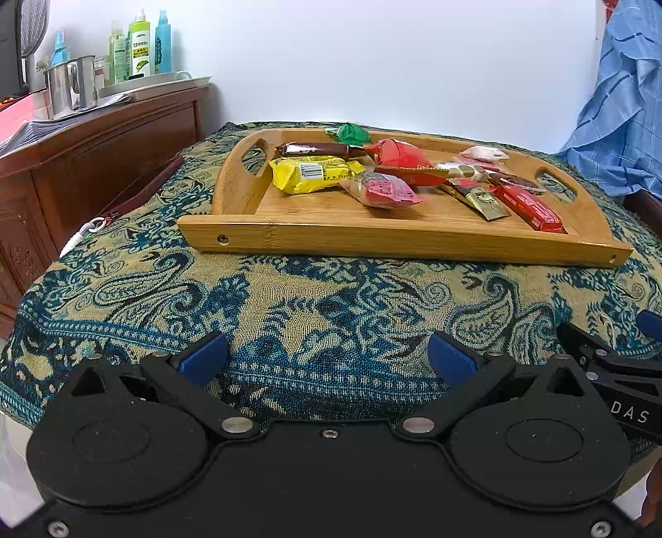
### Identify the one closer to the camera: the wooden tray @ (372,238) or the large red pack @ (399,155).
The wooden tray is closest.

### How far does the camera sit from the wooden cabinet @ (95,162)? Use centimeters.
It's about 28.8 centimeters away.

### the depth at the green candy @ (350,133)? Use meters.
I'd say 0.338 meters.

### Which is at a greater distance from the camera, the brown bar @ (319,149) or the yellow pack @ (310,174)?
The brown bar is the farther one.

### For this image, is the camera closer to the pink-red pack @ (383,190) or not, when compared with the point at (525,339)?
nope

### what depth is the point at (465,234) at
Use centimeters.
Somewhere near 18.2 centimeters.

